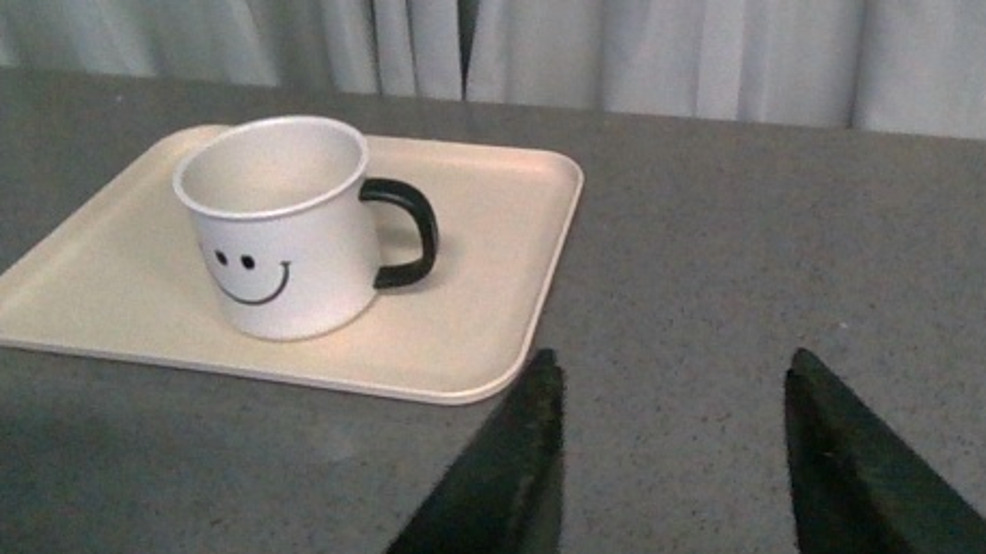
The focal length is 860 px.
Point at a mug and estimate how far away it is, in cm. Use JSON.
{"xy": [305, 173], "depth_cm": 46.1}
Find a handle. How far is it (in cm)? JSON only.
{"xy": [391, 192], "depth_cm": 42.0}
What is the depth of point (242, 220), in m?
0.38
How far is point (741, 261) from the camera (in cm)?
49.2
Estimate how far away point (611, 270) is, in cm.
48.6
